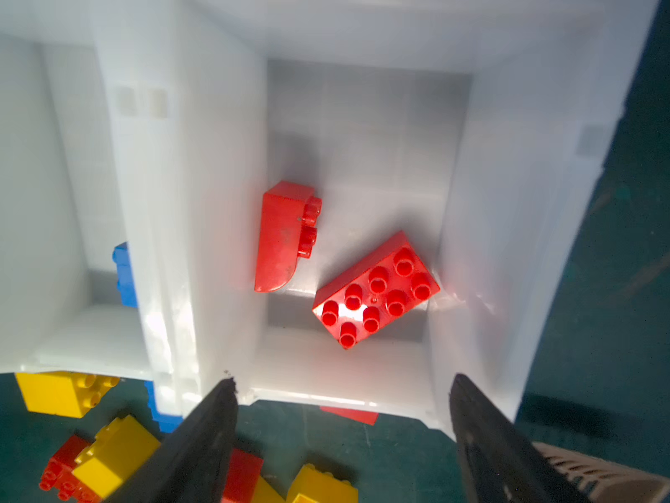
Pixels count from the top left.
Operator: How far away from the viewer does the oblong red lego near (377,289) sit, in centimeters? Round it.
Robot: roughly 15 cm
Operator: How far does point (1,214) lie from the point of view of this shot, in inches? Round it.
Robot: roughly 5 in
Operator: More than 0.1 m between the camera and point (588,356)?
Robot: yes
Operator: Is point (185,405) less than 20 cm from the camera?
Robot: yes
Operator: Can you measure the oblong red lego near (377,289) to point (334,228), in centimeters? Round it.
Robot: roughly 4 cm
